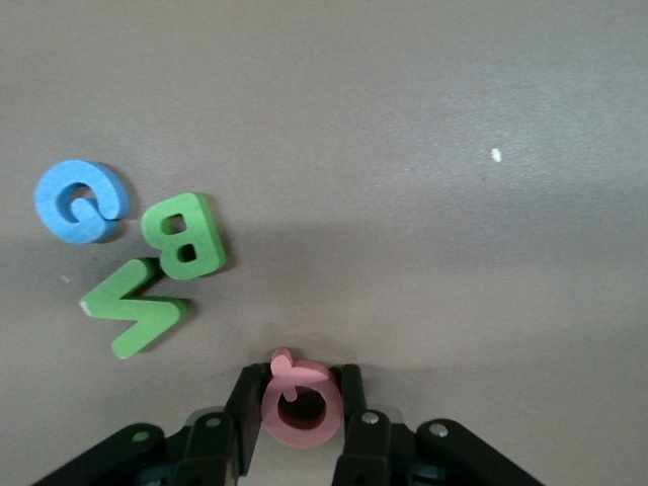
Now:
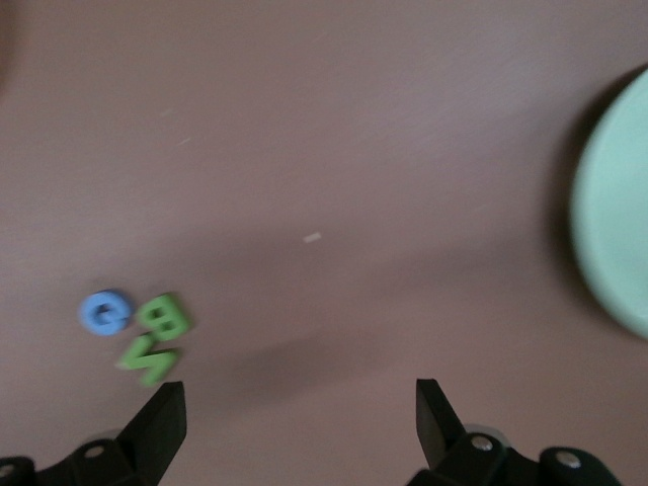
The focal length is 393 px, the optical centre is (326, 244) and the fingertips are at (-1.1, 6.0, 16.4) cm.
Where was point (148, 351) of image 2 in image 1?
[140, 291]
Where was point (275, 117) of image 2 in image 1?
out of view
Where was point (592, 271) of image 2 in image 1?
out of view
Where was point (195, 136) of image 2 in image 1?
out of view
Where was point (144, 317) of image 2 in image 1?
[149, 226]
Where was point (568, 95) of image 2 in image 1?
out of view
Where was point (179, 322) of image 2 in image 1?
[209, 251]
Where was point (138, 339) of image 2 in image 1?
[127, 265]
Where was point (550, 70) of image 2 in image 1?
out of view
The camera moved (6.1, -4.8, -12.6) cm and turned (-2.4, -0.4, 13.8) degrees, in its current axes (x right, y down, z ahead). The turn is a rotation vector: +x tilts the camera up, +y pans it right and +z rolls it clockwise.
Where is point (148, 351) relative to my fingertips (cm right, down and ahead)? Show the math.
Same point in image 1: (140, 291)
Lens distortion: small
With the camera's turn undone = (140, 291) rotated by (2.4, 0.4, -13.8) degrees = (159, 317)
Disparity in y = 317 - 351 = -34 px
Pixels from centre = 317 - 244 = 73 px
Depth = (focal length * move down - pixels from centre * move ahead) / disparity = (393 * (-4.8) - 73 * (-12.6)) / (-34) = (-1886.4 - (-919.8)) / (-34) = -966.6 / (-34) = 28.4 cm
Right of the camera = (x - centre x) * depth / focal length = (148 - 326) * 28.4 / 393 = -12.9 cm
Down from the camera = (y - centre y) * depth / focal length = (351 - 244) * 28.4 / 393 = 7.7 cm
Offset = (right, down, depth) - fingertips = (-12.9, 7.7, 28.4) - (-1.1, 6.0, 16.4) = (-11.8, 1.7, 12.0) cm
Between the fingers? no
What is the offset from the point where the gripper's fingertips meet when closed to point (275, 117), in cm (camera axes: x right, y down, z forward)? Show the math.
Same point in image 1: out of view, so can't triangulate
Depth by eye ~ 26.0 cm
Right of the camera = (x - centre x) * depth / focal length = (275 - 326) * 26.0 / 393 = -3.4 cm
Down from the camera = (y - centre y) * depth / focal length = (117 - 244) * 26.0 / 393 = -8.4 cm
Offset = (right, down, depth) - fingertips = (-3.4, -8.4, 26.0) - (-1.1, 6.0, 16.4) = (-2.3, -14.4, 9.6) cm
Between the fingers? no
